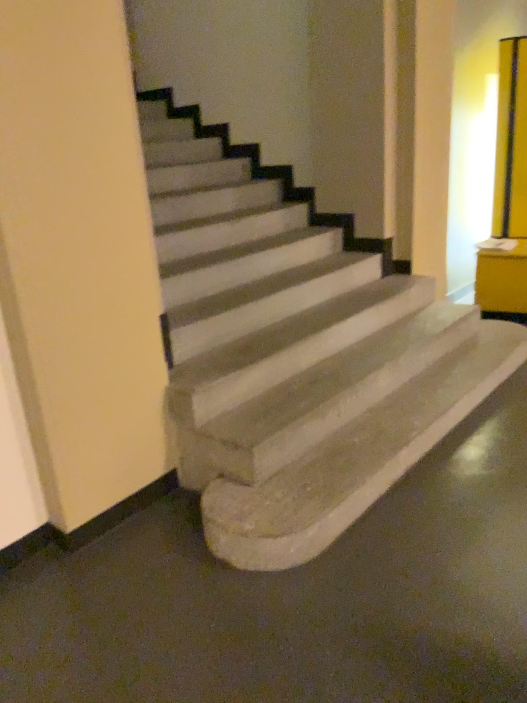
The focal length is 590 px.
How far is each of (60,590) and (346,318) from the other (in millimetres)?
1966

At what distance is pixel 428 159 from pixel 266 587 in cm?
317

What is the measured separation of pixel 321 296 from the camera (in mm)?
3385

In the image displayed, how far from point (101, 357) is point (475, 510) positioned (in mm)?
1510

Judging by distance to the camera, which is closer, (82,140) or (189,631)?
(189,631)

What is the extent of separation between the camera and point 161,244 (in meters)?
3.38

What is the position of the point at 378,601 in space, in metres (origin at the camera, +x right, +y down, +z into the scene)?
(0.36, 0.80, 1.84)

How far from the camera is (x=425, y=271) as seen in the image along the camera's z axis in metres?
4.23

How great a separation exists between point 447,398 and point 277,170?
7.31ft

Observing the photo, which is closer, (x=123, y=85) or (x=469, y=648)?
(x=469, y=648)

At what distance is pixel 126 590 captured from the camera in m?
1.97

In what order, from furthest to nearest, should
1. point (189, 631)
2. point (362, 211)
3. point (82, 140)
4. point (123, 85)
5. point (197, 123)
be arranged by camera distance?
1. point (197, 123)
2. point (362, 211)
3. point (123, 85)
4. point (82, 140)
5. point (189, 631)

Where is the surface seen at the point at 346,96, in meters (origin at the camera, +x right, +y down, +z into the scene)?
(0.51, -1.53, 3.64)

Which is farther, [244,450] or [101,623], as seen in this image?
[244,450]

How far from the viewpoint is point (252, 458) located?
7.32ft

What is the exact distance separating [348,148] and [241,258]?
40.2 inches

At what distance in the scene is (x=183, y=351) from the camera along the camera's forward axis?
2.64 m

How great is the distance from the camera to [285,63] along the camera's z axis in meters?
4.01

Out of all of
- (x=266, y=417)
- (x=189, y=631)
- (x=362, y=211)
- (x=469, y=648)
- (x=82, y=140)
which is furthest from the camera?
(x=362, y=211)

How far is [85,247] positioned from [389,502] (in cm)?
150

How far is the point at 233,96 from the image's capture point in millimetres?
4379

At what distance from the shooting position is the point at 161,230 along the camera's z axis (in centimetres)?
362

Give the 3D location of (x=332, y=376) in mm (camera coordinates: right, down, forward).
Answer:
(332, 154, 2807)
